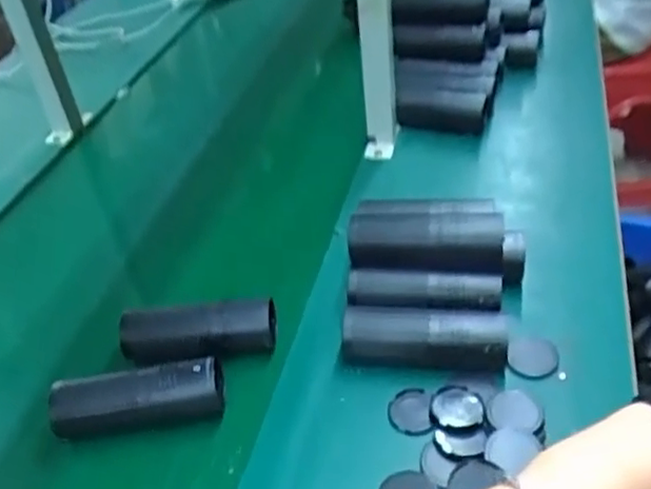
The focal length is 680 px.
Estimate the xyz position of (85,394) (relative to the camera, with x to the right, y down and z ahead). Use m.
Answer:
(-0.236, 0.148, 0.669)

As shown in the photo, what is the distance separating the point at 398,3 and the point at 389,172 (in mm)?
426

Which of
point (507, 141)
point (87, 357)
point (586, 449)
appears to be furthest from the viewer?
point (87, 357)

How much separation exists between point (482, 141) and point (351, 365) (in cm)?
49.5

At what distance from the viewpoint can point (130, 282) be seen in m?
1.652

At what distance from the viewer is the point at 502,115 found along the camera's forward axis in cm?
112.9

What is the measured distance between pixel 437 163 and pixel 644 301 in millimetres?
601

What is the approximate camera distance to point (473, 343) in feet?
2.167

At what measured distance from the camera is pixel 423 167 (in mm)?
1028

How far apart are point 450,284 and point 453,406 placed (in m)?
0.135

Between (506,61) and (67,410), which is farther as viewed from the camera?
(506,61)

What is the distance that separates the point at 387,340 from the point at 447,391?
0.250 ft

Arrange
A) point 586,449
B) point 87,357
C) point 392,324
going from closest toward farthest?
1. point 586,449
2. point 392,324
3. point 87,357

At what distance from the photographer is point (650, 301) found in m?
1.334

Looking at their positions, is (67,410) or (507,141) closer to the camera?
(67,410)

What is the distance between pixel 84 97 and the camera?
5.455 feet

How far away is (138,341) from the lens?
733mm

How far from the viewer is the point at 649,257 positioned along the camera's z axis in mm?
1416

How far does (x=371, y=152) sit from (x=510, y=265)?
1.126ft

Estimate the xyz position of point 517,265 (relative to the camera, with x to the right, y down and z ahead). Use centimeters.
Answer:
(21.5, 2.3, 76.0)

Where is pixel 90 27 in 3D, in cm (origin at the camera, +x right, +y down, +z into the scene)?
(-52.5, -48.3, 151.8)

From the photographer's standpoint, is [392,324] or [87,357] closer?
[392,324]

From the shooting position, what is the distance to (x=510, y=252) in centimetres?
75.6
